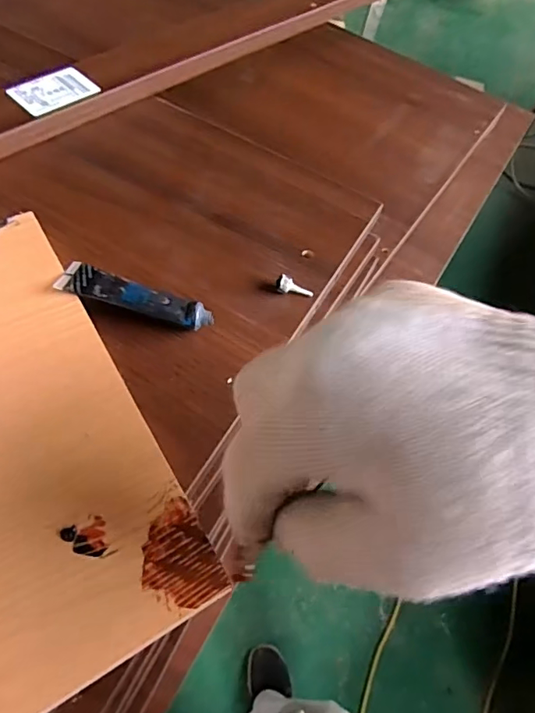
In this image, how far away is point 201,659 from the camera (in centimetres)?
117.0

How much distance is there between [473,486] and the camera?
126mm

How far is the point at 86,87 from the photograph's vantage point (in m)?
0.40

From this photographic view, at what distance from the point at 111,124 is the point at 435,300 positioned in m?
0.34

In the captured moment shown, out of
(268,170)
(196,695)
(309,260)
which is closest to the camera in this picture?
(309,260)

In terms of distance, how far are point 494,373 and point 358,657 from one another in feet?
4.43

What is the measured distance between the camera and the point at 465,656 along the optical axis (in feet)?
4.10

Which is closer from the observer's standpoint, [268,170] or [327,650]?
[268,170]

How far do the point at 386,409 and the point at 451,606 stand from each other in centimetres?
140.1

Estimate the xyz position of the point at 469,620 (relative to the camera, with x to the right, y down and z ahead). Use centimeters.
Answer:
(51.3, 67.2, 126.6)

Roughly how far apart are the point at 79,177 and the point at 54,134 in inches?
1.85

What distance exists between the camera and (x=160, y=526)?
233 mm

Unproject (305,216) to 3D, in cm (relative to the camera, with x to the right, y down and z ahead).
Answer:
(2.9, -10.7, 38.0)

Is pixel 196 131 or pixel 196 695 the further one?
pixel 196 695

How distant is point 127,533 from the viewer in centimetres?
23.1

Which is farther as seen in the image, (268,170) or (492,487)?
(268,170)

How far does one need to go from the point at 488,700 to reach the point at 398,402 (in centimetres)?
144.9

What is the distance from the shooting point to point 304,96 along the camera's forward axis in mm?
741

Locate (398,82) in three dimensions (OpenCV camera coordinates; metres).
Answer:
(0.201, -0.422, 0.767)

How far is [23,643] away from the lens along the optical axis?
0.21 meters

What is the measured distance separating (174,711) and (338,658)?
0.41 metres

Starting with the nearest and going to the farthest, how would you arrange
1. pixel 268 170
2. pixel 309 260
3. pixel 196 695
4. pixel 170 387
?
1. pixel 170 387
2. pixel 309 260
3. pixel 268 170
4. pixel 196 695

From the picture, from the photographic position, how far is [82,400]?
0.855 feet
